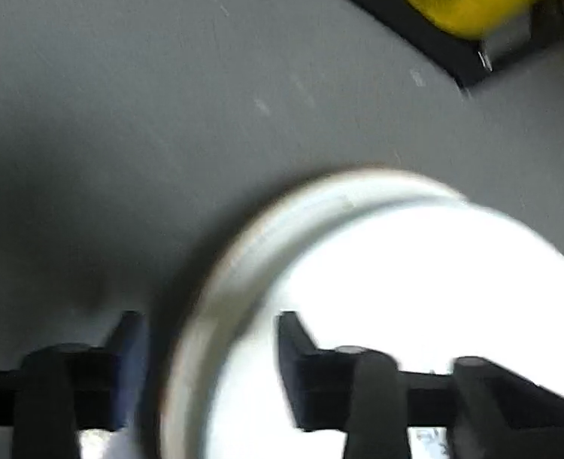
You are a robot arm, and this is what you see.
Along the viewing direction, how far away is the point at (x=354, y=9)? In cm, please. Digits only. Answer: 29.3
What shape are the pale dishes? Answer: Round
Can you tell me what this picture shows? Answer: A blurry close-up from a gripper shows pale plates on a dark grey surface, with black gripper fingers at the bottom and something yellow and black in the top right corner.
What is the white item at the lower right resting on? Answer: It is resting on another pale, round plate with a brownish rim.
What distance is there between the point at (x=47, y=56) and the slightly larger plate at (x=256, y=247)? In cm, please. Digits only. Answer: 12.2
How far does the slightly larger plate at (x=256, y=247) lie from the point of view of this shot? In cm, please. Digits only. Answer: 19.0
